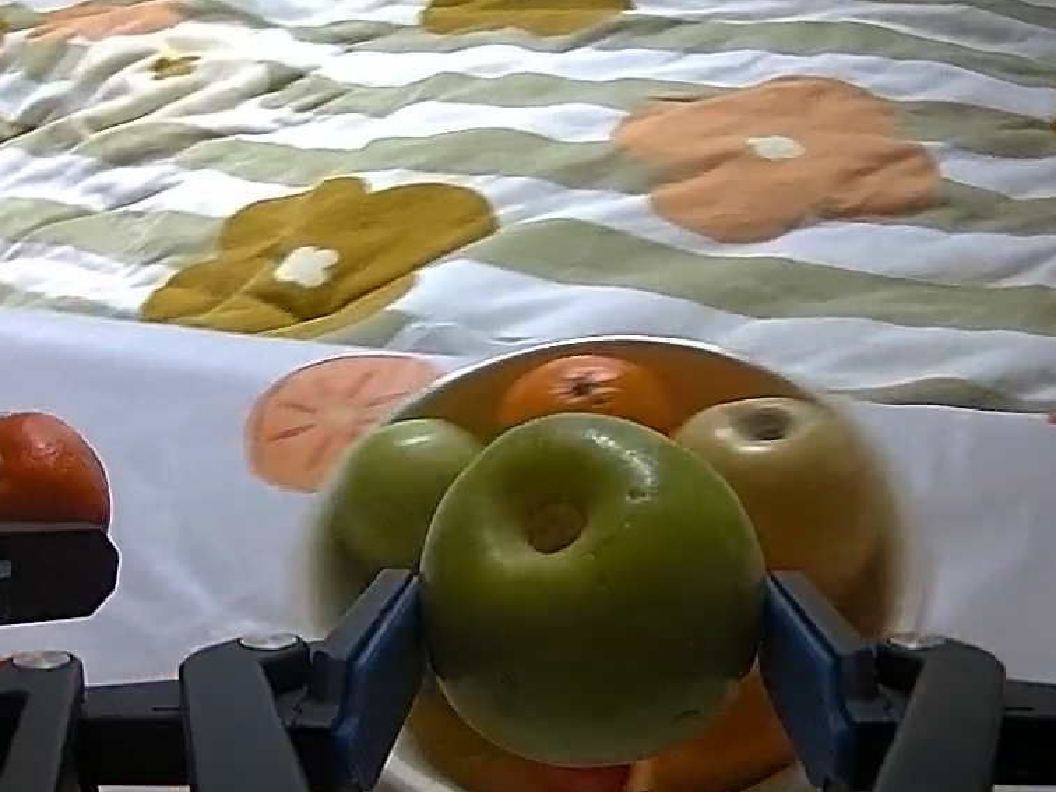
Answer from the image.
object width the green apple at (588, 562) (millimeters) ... 42
